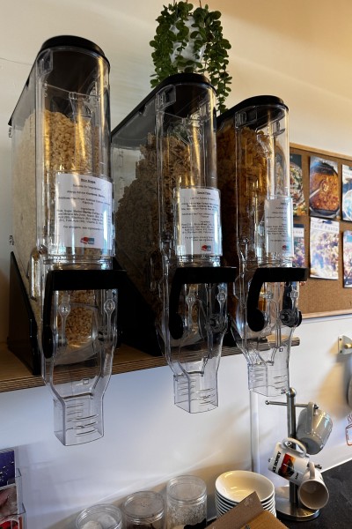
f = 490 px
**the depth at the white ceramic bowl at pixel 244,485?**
125.1 cm

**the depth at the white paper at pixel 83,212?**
73.0 cm

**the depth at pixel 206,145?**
90.2 cm

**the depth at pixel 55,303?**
74.7 cm

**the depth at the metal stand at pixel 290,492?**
133.4 cm

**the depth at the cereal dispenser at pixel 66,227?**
72.4 cm

